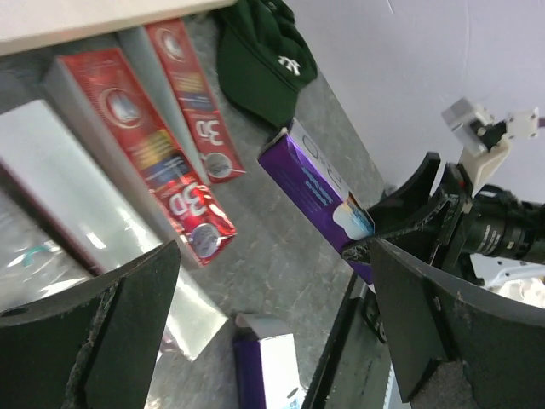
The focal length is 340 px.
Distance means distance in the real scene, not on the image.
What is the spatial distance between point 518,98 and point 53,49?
0.73 m

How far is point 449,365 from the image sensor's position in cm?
8.0

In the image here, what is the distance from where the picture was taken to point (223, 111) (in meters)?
0.43

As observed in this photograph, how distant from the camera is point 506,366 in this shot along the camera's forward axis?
6.0 centimetres

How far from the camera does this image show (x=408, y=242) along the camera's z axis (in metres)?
0.31

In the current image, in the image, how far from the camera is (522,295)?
2.184 ft

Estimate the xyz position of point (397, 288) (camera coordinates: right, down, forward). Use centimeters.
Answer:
(4.1, 2.8, 11.4)

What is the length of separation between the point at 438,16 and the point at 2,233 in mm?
711

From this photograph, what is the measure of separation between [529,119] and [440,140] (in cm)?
51.3

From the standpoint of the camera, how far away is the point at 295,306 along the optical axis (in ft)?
1.34

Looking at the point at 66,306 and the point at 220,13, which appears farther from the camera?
the point at 220,13

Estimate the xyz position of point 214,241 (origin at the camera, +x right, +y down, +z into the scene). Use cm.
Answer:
(-5.7, 3.2, 30.2)

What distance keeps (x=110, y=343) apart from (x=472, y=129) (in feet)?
0.93

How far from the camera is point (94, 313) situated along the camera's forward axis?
3.21 inches

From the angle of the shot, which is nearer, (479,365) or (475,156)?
(479,365)

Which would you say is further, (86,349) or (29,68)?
(29,68)

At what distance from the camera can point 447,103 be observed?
67.1 cm
